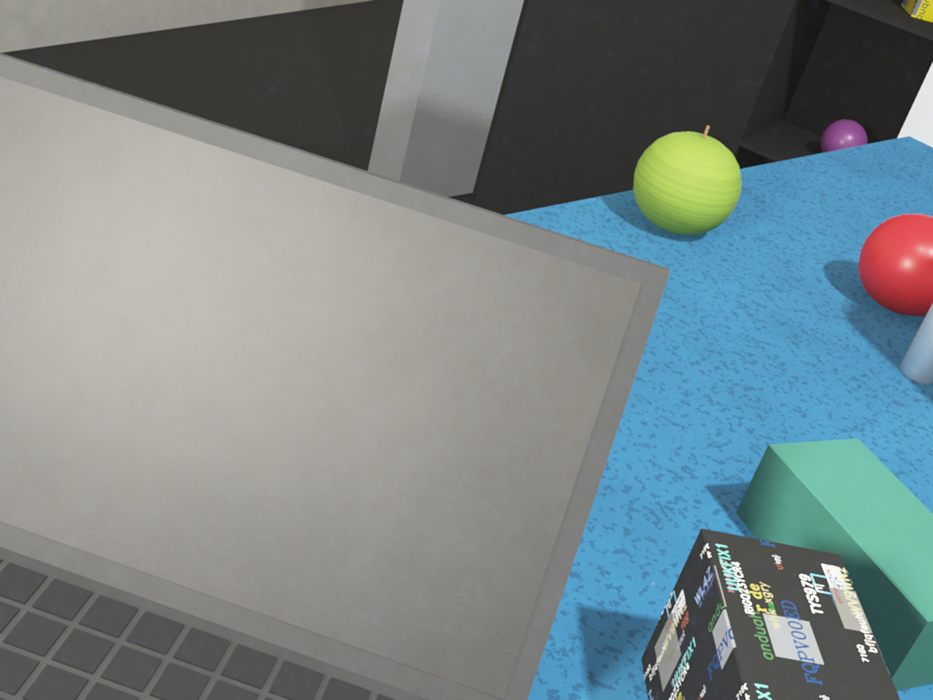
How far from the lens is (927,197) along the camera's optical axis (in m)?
1.136

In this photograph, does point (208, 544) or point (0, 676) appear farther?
point (208, 544)

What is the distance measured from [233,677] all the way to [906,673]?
11.80 inches

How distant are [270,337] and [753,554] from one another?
0.208m

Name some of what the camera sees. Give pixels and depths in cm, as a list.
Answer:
- block (861,529): 53.4 cm

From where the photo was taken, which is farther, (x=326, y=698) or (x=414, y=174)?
(x=414, y=174)

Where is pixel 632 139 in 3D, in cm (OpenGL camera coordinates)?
(23.7, 30.1, -161.9)

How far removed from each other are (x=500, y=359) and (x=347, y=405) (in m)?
0.061

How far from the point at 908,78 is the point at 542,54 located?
613 mm

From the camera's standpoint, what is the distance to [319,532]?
436 mm

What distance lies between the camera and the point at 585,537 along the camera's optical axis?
556 mm

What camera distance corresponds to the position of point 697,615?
44.0cm

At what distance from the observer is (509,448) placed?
0.431 metres

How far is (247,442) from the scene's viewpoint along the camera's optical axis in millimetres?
438

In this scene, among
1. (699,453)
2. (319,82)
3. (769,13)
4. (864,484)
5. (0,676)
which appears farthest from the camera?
(319,82)

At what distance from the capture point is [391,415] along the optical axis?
434 mm

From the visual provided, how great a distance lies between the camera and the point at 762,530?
0.584 metres

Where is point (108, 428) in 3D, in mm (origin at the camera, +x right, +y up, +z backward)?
(-140, -31, -442)
